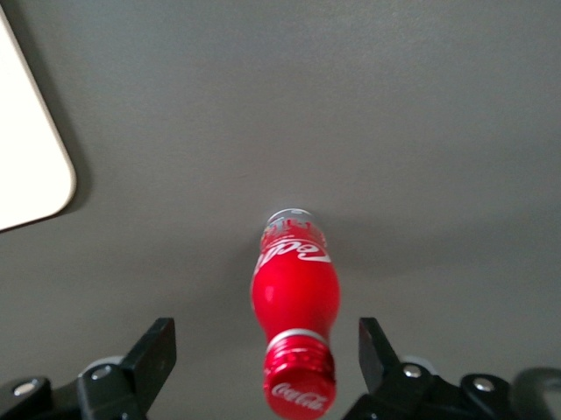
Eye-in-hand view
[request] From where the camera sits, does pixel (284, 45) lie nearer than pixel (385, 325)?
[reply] yes
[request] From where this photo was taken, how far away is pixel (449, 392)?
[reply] approx. 9.6 cm
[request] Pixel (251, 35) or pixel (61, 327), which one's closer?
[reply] pixel (251, 35)
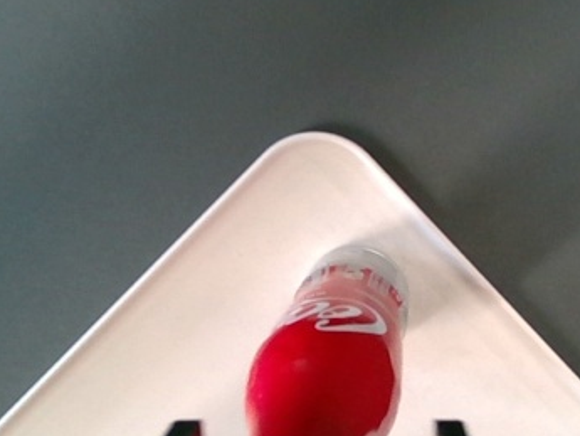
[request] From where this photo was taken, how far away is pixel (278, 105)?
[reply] approx. 31.4 cm
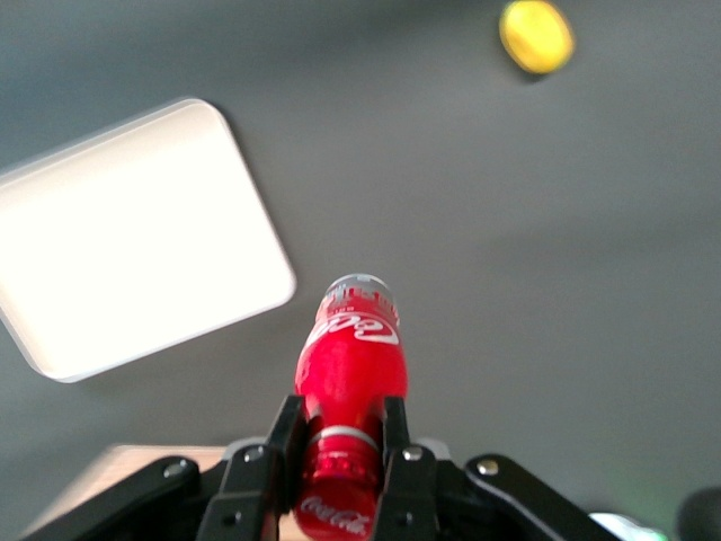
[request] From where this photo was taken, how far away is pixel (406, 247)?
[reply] approx. 55.3 cm
